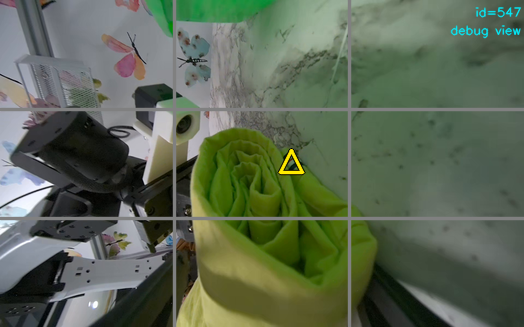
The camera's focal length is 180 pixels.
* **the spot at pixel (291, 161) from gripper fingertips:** 66 mm.
